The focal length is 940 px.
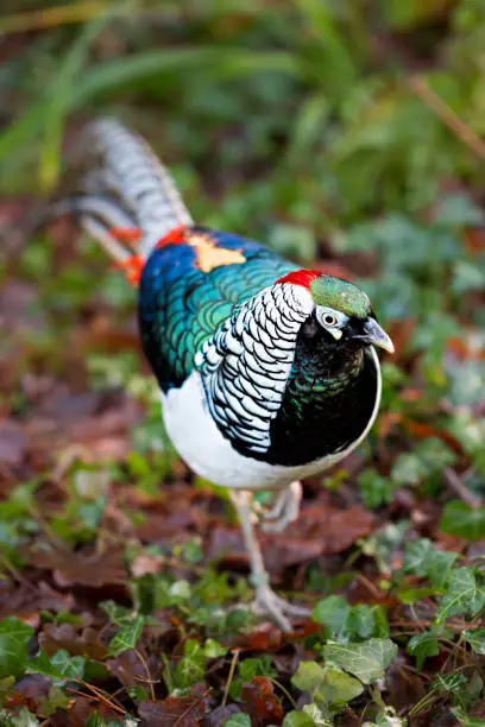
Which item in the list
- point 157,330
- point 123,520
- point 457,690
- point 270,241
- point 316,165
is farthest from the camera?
point 316,165

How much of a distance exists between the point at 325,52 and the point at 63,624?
4211mm

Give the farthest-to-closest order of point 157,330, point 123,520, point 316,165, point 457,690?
point 316,165 → point 123,520 → point 157,330 → point 457,690

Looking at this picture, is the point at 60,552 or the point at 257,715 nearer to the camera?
the point at 257,715

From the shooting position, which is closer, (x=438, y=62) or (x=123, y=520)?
(x=123, y=520)

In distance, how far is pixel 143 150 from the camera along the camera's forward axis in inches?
161

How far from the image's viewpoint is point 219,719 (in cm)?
255

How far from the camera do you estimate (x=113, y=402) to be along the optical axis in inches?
179

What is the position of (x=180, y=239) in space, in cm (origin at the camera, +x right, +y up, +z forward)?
(-21, 43, 324)

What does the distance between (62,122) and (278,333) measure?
4.45 metres

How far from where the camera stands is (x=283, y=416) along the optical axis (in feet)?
8.12

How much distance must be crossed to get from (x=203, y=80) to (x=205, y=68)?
0.28 metres

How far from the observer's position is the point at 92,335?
4.69 metres

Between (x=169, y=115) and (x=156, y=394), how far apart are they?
9.98 ft

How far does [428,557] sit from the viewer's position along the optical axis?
2857mm

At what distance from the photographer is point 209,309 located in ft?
9.36

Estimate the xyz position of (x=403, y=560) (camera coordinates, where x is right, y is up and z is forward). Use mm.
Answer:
(514, -628, 3016)

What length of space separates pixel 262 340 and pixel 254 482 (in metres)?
0.44

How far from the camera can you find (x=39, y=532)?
11.7 ft

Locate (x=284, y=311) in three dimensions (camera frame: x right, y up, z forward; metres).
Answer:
(0.11, 0.13, 2.39)

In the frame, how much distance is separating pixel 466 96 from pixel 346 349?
3262 mm

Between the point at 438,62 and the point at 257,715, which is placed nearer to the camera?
the point at 257,715

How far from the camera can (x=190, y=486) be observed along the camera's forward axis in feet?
12.5
